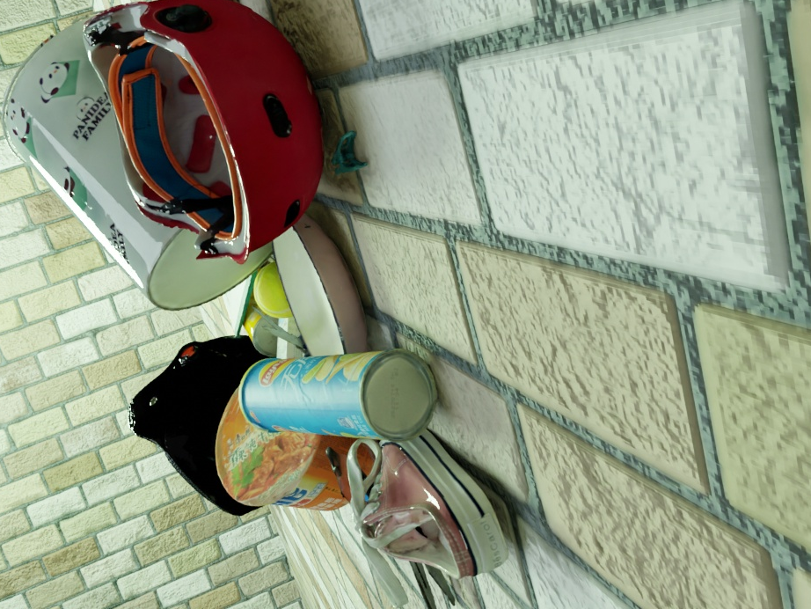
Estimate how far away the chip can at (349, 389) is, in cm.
68.2
